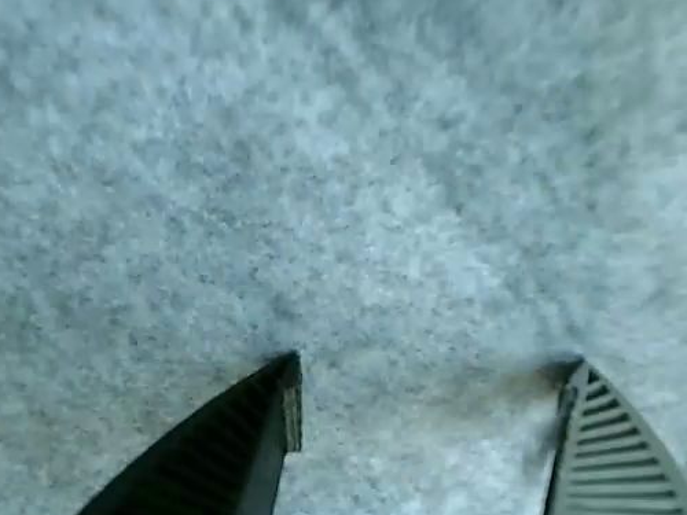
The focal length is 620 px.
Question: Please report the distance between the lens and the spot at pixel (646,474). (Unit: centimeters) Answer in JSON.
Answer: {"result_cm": 9.0}

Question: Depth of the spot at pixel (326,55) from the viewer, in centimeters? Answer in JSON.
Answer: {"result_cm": 9.2}

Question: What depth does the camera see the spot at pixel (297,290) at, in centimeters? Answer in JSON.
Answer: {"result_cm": 11.1}

